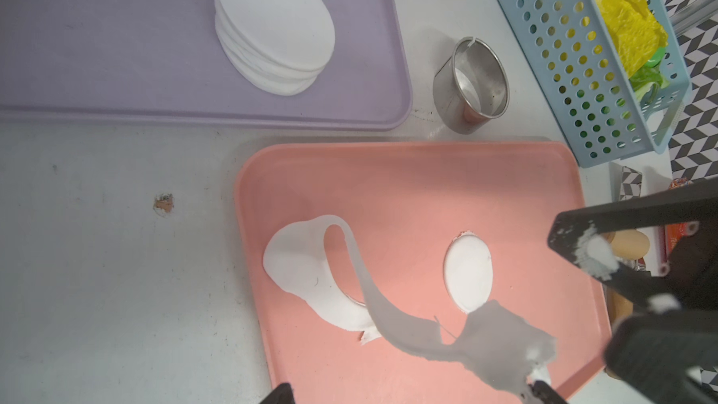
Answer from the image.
Tell the distance of the fingers tips to the pink board at pixel x=408, y=187.
[A] 0.111 m
[B] 0.281 m
[C] 0.177 m
[D] 0.446 m
[C] 0.177 m

how far till the fingertips are even with the stacked wrappers at pixel x=275, y=33
[A] 0.286 m
[B] 0.403 m
[C] 0.203 m
[D] 0.145 m
[D] 0.145 m

What is the distance that the fingertips are from the dough at pixel x=300, y=266?
[A] 0.178 m
[B] 0.260 m
[C] 0.083 m
[D] 0.122 m
[D] 0.122 m

the purple tray at pixel x=96, y=61 relative to the jaws, all three axes please
[A] left: 0.171 m, down: 0.099 m and forward: 0.118 m
[B] right: 0.171 m, up: 0.099 m and forward: 0.118 m
[C] left: 0.171 m, up: 0.099 m and forward: 0.118 m
[D] right: 0.171 m, down: 0.099 m and forward: 0.118 m
[C] left: 0.171 m, up: 0.099 m and forward: 0.118 m

In the photo, does the stacked wrappers at pixel x=275, y=33 appear to the left of the hand?
[A] No
[B] Yes
[B] Yes

Estimate the gripper-frame move that brings the fingertips to the blue basket at pixel x=591, y=103.
[A] left: 0.244 m, up: 0.070 m and forward: 0.298 m
[B] left: 0.244 m, down: 0.070 m and forward: 0.298 m
[C] right: 0.244 m, down: 0.070 m and forward: 0.298 m
[D] right: 0.244 m, up: 0.070 m and forward: 0.298 m
[D] right: 0.244 m, up: 0.070 m and forward: 0.298 m

Determine how far the end effector tips are from the cut wrapper at pixel x=468, y=272.
[A] 0.087 m
[B] 0.019 m
[C] 0.186 m
[D] 0.041 m
[C] 0.186 m

